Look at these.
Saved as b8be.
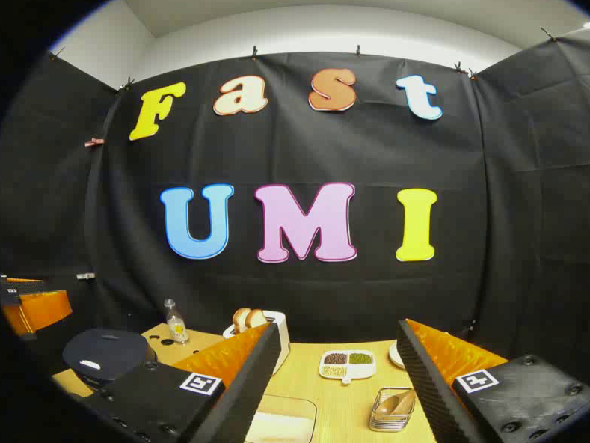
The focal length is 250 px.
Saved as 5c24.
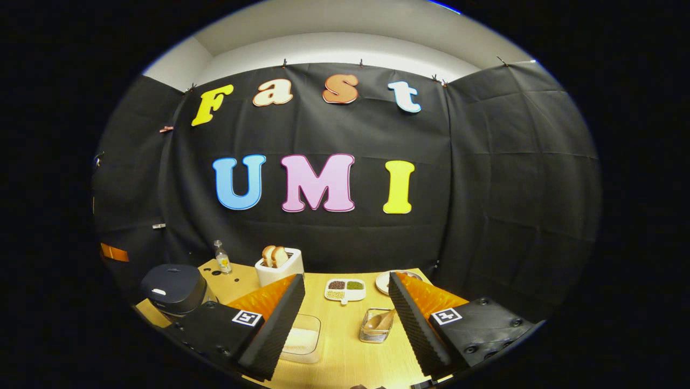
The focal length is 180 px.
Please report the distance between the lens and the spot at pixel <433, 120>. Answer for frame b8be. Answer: around 86.2 cm
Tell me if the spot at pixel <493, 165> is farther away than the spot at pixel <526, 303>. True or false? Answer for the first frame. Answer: true
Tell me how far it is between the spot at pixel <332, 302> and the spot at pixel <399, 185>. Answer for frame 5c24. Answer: around 71.0 cm
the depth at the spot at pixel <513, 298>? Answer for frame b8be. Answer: around 61.3 cm
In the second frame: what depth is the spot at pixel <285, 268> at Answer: around 52.7 cm
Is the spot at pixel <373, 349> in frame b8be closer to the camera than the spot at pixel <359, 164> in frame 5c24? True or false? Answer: true
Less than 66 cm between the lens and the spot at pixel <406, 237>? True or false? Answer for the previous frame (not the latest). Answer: false
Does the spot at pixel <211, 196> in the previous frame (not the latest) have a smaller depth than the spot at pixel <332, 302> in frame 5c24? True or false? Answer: false
